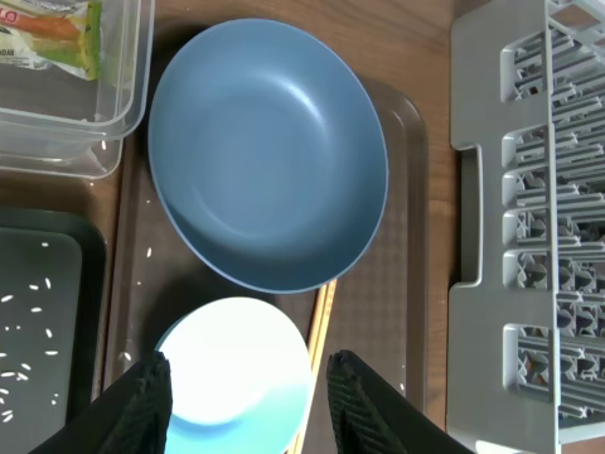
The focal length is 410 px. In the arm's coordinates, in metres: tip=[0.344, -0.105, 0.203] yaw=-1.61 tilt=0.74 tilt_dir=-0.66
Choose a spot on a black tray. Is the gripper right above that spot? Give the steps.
Black tray: at (6, 232)
Spot straight below the gripper: (102, 309)
Offset right in the picture ≈ -0.059 m
Offset up in the picture ≈ 0.048 m
Picture right, in the arm's axes = (cos(yaw), sin(yaw)) = (cos(-1.61), sin(-1.61)) = (-0.039, -0.999)
Picture up, in the arm's axes = (-sin(yaw), cos(yaw)) = (0.999, -0.039)
Move = offset right × picture right + offset up × picture up = -0.059 × (-0.039, -0.999) + 0.048 × (0.999, -0.039) = (0.050, 0.057) m
Target = tip + move = (0.344, -0.105) + (0.050, 0.057) = (0.394, -0.048) m
Distance to move = √(0.050² + 0.057²) = 0.076 m
Lined up (within 0.02 m)? 0.076 ≥ 0.02, so no
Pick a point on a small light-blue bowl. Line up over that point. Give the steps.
Small light-blue bowl: at (270, 165)
Spot straight below the gripper: (102, 309)
Offset right in the picture ≈ 0.131 m
Offset up in the picture ≈ 0.116 m
Picture right, in the arm's axes = (cos(yaw), sin(yaw)) = (cos(-1.61), sin(-1.61)) = (-0.039, -0.999)
Picture up, in the arm's axes = (-sin(yaw), cos(yaw)) = (0.999, -0.039)
Move = offset right × picture right + offset up × picture up = 0.131 × (-0.039, -0.999) + 0.116 × (0.999, -0.039) = (0.111, -0.135) m
Target = tip + move = (0.344, -0.105) + (0.111, -0.135) = (0.455, -0.240) m
Distance to move = √(0.111² + (-0.135)²) = 0.175 m
Lined up to begin with (within 0.02 m)? 0.175 ≥ 0.02, so no
